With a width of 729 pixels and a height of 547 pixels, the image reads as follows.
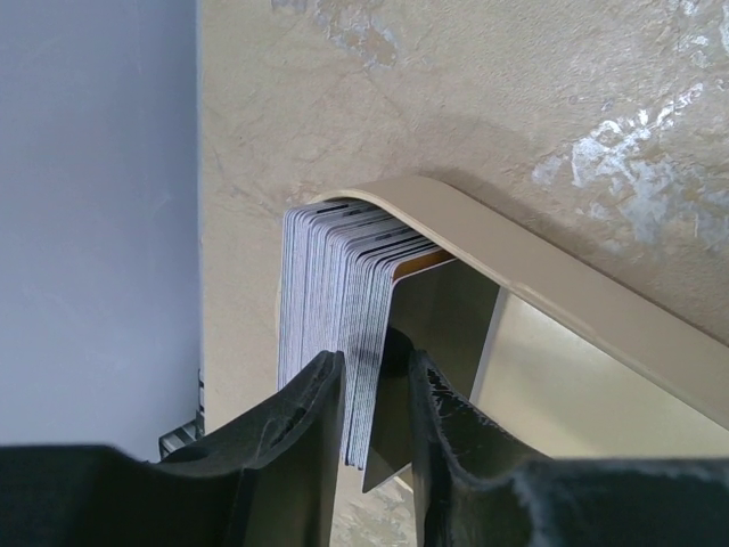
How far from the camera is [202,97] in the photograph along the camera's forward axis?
269mm

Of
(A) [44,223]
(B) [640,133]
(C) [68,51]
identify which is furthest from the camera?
(A) [44,223]

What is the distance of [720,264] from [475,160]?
0.08m

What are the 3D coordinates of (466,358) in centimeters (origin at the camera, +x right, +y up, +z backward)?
(3.9, -3.2, -18.3)

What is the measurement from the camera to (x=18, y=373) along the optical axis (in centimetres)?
32.7

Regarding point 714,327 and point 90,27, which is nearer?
point 714,327

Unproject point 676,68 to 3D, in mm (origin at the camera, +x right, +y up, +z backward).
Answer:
(84, 55, -125)

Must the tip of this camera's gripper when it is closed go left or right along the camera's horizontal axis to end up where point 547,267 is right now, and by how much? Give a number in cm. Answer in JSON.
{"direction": "right", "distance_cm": 5.0}

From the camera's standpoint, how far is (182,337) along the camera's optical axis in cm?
41.8

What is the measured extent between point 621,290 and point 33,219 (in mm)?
305

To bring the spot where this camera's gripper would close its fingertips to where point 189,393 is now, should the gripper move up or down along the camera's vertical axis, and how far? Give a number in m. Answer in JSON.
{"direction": "down", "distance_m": 0.084}

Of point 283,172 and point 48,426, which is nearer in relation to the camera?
point 283,172

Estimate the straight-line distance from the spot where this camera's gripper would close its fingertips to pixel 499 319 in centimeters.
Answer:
5.9

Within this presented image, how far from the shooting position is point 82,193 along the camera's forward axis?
30.2 centimetres

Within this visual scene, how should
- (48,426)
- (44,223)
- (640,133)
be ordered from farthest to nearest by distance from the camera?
(48,426), (44,223), (640,133)

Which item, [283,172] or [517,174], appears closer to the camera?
[517,174]

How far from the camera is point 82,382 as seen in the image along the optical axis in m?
0.37

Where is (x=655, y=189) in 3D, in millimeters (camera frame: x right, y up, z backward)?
(85, 24, -136)

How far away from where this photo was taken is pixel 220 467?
0.06 metres

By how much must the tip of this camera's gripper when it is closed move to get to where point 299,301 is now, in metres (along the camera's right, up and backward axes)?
(-0.025, 0.017, -0.012)

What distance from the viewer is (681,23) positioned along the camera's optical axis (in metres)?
0.12

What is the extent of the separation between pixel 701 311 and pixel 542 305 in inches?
2.26

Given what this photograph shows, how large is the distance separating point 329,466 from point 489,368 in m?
0.10

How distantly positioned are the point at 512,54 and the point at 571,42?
0.74 inches

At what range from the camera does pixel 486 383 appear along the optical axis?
0.638 ft

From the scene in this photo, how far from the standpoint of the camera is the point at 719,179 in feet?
0.41

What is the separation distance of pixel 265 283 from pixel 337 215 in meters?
0.14
